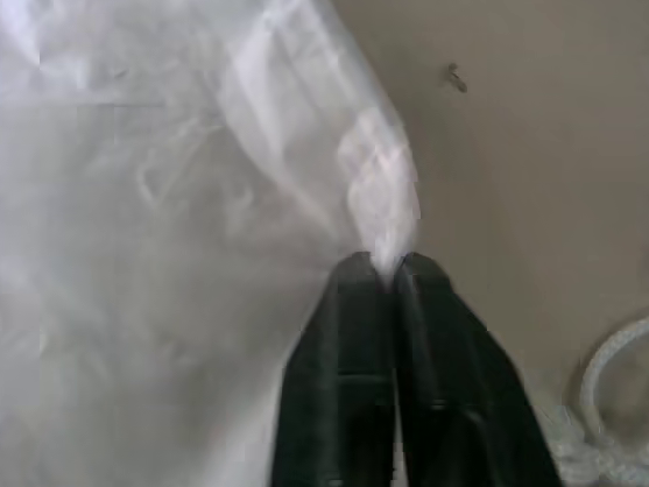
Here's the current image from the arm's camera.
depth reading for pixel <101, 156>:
105 millimeters.
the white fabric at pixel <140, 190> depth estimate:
102 millimeters.
